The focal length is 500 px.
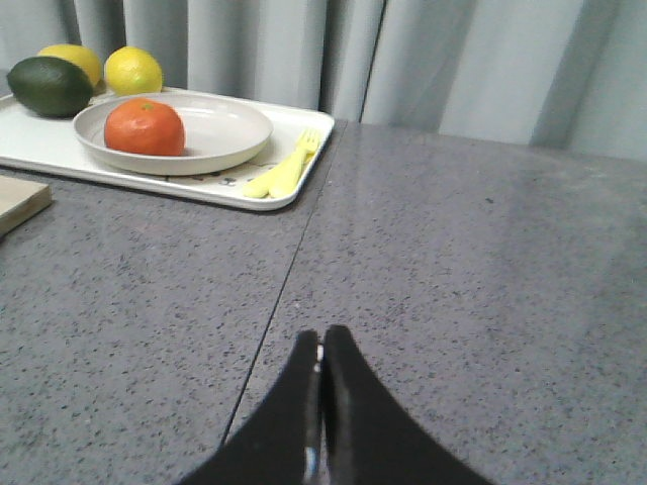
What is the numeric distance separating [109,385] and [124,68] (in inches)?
17.87

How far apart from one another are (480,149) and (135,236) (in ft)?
1.469

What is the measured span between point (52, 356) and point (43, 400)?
3.1 cm

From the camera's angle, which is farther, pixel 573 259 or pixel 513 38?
pixel 513 38

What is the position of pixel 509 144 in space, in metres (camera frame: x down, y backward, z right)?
(-0.114, -0.667, 0.251)

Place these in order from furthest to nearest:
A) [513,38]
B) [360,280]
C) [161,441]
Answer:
[513,38] → [360,280] → [161,441]

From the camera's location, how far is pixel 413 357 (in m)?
0.305

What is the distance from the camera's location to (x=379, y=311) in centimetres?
34.0

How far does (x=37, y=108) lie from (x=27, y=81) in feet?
0.102

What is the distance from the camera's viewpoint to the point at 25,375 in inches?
10.44

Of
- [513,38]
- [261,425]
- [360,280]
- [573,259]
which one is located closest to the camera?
[261,425]

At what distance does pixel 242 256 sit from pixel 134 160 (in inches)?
5.88

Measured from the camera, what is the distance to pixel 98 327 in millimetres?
300

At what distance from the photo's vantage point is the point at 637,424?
0.276 m

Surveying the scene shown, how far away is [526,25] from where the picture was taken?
0.613 meters

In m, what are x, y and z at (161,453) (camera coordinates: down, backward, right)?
(0.103, -0.234, -0.074)

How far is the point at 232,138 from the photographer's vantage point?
1.907 feet

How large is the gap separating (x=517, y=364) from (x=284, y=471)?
281 mm

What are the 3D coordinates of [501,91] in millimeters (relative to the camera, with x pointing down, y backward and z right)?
(-183, -658, 238)

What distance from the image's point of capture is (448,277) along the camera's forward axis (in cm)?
38.4

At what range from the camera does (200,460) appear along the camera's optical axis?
232 mm

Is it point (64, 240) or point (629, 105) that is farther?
point (629, 105)

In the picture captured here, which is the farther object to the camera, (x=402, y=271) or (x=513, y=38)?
(x=513, y=38)
